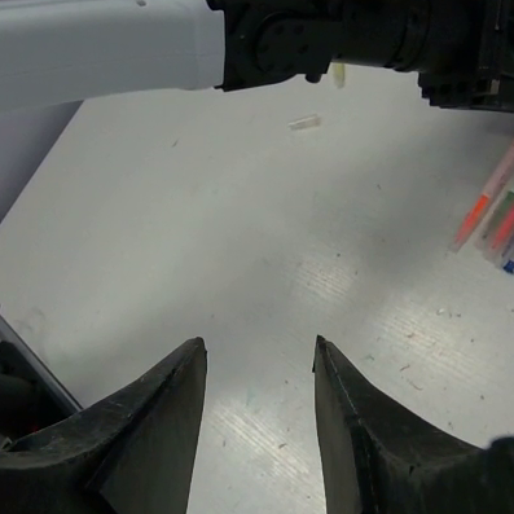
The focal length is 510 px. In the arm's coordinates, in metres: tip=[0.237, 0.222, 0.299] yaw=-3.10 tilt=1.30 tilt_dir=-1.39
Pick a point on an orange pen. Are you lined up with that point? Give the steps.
Orange pen: pixel (505, 168)
Where the gripper would land, going straight down: (439, 442)
Error right in the image ≈ 0.083 m
Error up in the image ≈ 0.221 m
Image right, in the arm's axes = (cos(yaw), sin(yaw)) = (cos(-3.10), sin(-3.10)) = (-0.999, -0.042)
Image up, in the arm's axes = (-sin(yaw), cos(yaw)) = (0.042, -0.999)
Move = error right · image right + error up · image up = 0.083 · (-0.999, -0.042) + 0.221 · (0.042, -0.999) = (-0.074, -0.224) m
Target = tip + move = (0.237, 0.222) + (-0.074, -0.224) = (0.163, -0.002) m
Distance to move = √((-0.074)² + (-0.224)²) = 0.236 m
Lined up (within 0.02 m)? 0.236 ≥ 0.02, so no
